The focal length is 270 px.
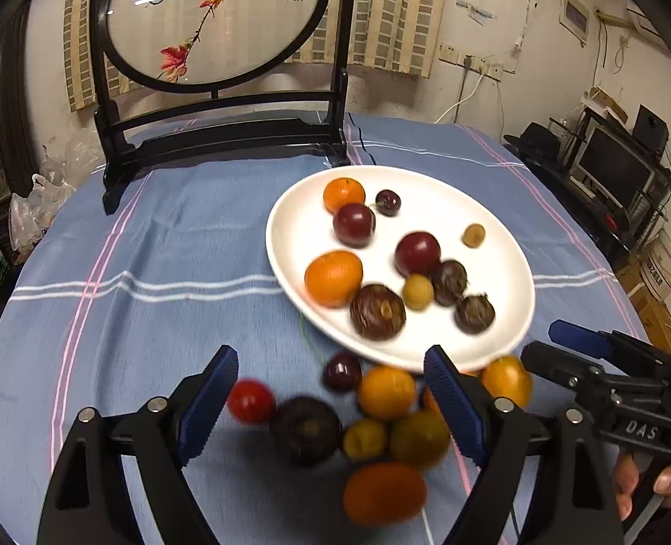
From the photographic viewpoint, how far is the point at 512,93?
2.879 feet

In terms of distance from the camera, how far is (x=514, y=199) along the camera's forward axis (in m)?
0.380

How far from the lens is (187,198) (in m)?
0.292

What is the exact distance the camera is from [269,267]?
235mm

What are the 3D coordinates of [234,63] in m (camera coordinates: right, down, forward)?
(-0.127, -0.269, 0.258)

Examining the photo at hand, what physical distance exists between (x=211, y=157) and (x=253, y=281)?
26.4cm

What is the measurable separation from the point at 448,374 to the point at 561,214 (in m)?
0.485

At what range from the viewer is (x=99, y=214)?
0.268 meters

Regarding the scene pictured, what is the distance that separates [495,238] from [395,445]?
0.799ft

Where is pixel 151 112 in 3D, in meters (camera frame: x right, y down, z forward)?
(-0.250, -0.222, 0.264)

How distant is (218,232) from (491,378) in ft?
0.886

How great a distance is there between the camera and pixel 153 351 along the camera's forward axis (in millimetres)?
167

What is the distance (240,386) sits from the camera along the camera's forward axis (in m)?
0.144

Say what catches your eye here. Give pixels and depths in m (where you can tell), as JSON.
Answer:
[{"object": "white plate", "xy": [298, 226], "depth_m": 0.252}, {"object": "monitor", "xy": [614, 168]}, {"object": "round painted screen", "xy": [218, 133], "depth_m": 0.322}, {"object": "dark wrinkled fruit", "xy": [474, 314], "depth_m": 0.191}]

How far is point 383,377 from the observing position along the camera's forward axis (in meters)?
0.148

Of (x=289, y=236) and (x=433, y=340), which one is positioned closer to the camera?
(x=433, y=340)

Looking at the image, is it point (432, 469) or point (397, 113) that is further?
point (397, 113)

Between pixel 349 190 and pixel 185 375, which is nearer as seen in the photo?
pixel 185 375
